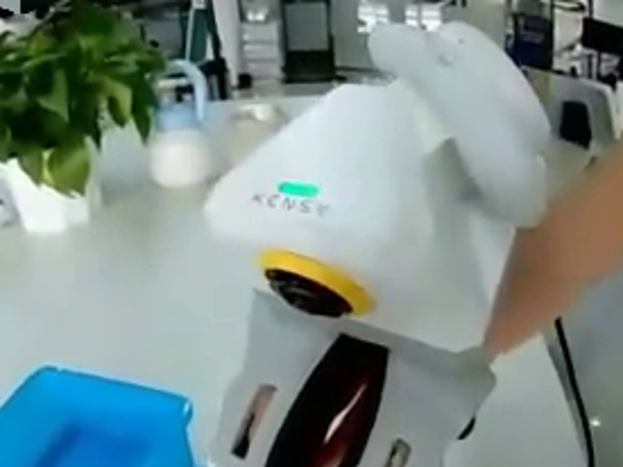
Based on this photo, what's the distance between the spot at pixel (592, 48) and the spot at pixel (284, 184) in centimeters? Looks like 484.3 centimeters.
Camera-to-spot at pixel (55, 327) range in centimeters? It's roughly 41.7 centimeters from the lens.
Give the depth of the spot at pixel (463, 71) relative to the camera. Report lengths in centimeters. Approximately 10.0 centimeters.
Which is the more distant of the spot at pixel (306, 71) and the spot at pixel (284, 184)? The spot at pixel (306, 71), by depth.
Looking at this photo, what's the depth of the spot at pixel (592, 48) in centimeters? 371.5 centimeters or so.
